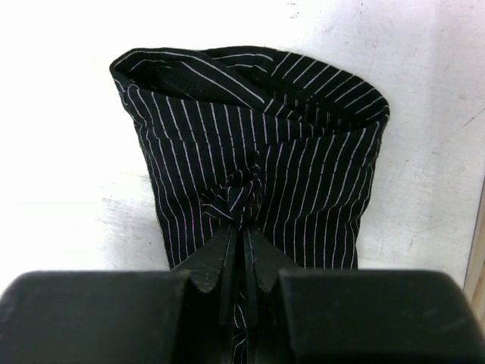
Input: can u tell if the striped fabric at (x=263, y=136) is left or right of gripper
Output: right
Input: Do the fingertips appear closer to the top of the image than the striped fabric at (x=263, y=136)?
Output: no
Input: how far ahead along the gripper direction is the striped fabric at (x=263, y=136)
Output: 2.0 cm
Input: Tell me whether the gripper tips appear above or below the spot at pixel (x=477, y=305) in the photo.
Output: above
